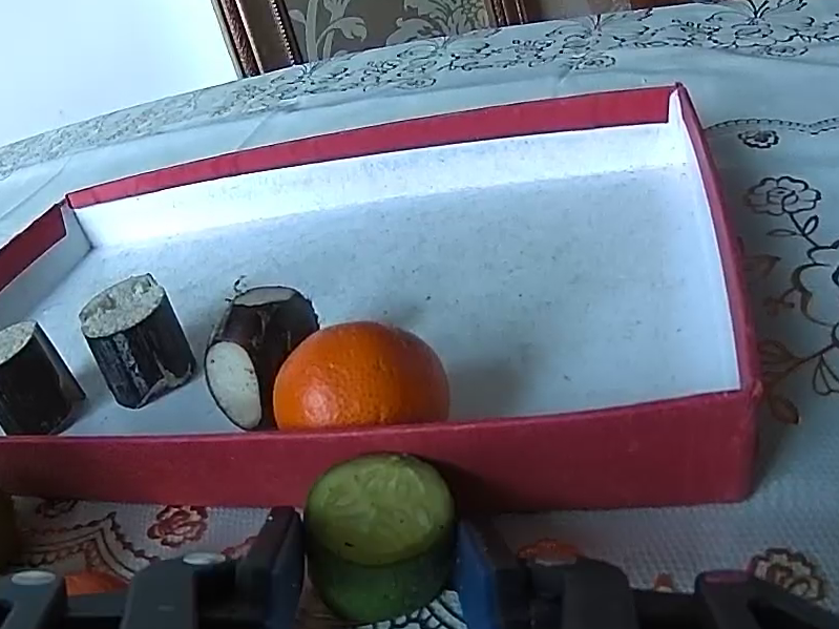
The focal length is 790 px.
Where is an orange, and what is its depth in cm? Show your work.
Location: (350, 373)
Endpoints: (275, 379), (443, 369)
Size in the image = sqrt((443 - 275)^2 + (379 - 369)^2) = 168 px
Real size ≈ 4.1 cm
Distance = focal length * real size / size in the image = 790 * 4.1 / 168 = 19.3 cm
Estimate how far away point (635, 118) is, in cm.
29.6
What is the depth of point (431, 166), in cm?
33.4
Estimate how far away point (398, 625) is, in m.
0.16
